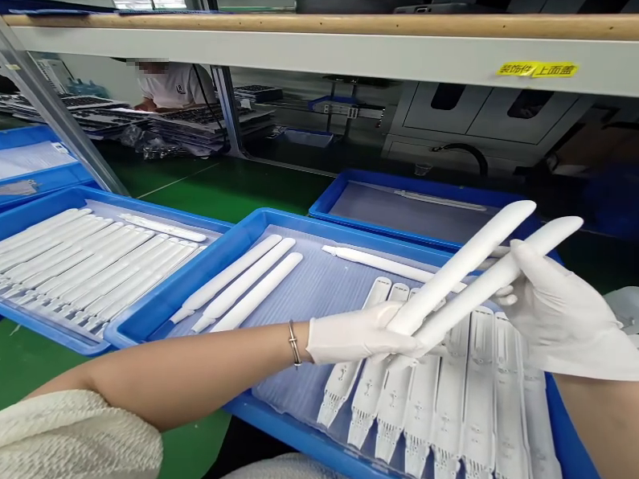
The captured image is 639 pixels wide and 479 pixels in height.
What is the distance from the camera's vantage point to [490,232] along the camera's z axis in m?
0.282

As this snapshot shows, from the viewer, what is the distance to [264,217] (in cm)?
54.1

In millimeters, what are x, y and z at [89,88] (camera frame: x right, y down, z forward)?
(-3827, -3333, 3785)

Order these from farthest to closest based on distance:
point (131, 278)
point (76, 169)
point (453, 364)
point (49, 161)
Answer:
1. point (49, 161)
2. point (76, 169)
3. point (131, 278)
4. point (453, 364)

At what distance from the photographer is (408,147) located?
1.373 metres

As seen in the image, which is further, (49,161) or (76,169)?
(49,161)

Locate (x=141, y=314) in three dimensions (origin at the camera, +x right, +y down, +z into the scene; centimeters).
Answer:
(-25.1, 14.0, 34.5)

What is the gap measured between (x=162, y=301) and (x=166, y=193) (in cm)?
86.3

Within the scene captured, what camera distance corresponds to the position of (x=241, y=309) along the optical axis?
1.335 feet

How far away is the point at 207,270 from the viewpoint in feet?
1.477

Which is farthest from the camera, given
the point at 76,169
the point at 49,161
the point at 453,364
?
the point at 49,161

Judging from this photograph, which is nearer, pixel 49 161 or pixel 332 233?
pixel 332 233

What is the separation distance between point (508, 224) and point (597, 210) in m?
0.875

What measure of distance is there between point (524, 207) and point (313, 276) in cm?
33.0

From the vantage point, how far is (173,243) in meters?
0.594

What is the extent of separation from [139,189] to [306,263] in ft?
2.819

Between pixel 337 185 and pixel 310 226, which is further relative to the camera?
pixel 337 185

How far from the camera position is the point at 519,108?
2.041 metres

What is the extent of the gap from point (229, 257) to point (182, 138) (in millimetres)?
926

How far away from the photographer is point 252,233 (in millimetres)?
533

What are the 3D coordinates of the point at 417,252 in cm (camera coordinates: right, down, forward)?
(19.6, 3.2, 52.0)

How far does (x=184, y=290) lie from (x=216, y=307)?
0.068 m

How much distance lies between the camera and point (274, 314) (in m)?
0.410
